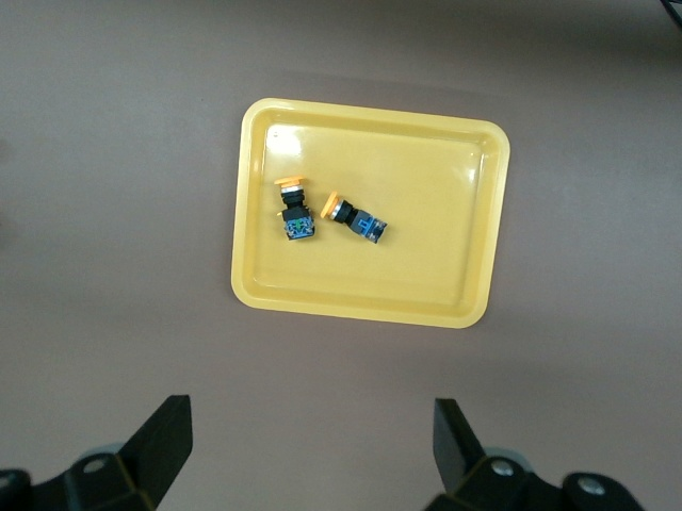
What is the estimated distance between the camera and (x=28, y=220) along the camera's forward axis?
0.55m

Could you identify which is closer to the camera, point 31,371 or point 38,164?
point 38,164

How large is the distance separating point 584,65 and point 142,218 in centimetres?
61.3

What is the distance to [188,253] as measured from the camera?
0.56m

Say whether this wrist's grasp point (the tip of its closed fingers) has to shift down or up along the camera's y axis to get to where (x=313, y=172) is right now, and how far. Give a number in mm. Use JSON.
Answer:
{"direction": "up", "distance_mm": 171}

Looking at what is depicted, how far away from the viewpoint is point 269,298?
1.798 feet

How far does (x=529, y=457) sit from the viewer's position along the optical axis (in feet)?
1.93

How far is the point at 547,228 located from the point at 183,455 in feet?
1.75

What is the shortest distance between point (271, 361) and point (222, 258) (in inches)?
6.24

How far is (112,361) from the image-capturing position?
0.58 m

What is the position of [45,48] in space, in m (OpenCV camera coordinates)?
(-0.384, -0.269, 0.526)

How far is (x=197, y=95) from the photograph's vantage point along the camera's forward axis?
1.747 feet

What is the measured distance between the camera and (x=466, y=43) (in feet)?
1.72

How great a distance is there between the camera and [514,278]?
55.9 cm

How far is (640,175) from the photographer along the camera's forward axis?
1.776 feet

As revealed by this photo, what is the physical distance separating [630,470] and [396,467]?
1.107 feet

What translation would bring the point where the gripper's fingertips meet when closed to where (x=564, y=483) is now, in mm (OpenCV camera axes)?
(64, -5, -66)

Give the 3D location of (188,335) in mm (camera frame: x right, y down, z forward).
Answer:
(-216, 110, 571)

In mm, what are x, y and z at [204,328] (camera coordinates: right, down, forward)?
(-193, 99, 570)

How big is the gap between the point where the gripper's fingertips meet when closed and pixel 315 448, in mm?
478

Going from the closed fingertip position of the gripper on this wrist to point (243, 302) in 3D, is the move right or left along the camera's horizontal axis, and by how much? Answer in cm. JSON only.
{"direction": "left", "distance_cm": 12.2}

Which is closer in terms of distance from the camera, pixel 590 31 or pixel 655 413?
pixel 590 31

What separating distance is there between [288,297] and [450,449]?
0.45m

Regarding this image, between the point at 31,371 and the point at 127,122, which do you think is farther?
the point at 31,371

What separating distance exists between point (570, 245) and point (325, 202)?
0.34m
